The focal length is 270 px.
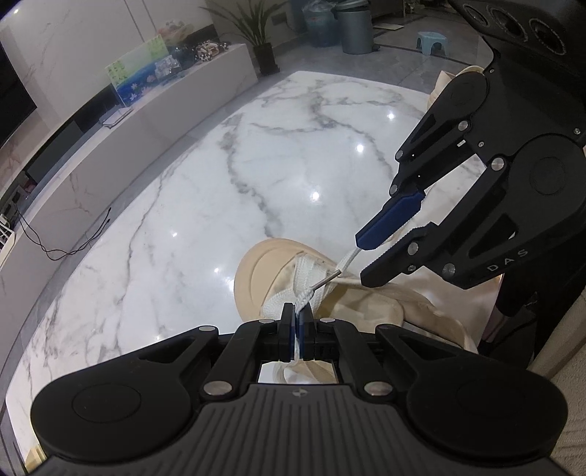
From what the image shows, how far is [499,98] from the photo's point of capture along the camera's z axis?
10.0 cm

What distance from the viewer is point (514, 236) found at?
0.287ft

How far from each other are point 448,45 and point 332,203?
2.436 m

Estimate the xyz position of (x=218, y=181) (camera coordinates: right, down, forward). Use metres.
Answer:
(-0.129, -0.101, 0.423)

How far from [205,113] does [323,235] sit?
1.417m

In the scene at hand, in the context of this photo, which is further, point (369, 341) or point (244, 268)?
point (244, 268)

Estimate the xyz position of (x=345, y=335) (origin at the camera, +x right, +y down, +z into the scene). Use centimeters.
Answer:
(1.7, 3.4, 9.6)

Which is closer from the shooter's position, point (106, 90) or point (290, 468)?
point (290, 468)

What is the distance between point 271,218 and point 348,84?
39.5 centimetres

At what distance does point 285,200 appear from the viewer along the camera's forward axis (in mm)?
368

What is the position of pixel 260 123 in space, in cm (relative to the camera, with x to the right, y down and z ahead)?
(-7.3, -23.6, 49.6)

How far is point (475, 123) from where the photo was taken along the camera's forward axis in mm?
114

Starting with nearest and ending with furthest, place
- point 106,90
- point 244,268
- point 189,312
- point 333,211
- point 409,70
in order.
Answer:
1. point 244,268
2. point 189,312
3. point 333,211
4. point 106,90
5. point 409,70

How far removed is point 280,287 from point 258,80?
70.67 inches

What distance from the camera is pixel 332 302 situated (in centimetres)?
20.8

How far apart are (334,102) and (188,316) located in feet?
1.512

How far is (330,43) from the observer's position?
5.756ft

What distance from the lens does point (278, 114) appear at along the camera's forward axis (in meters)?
0.503

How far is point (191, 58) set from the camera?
1.234 metres

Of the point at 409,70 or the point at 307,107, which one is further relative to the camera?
the point at 409,70

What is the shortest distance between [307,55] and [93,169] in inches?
65.96

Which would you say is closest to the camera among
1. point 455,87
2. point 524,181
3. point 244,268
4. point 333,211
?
point 524,181

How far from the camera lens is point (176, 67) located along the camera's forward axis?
1.188 metres
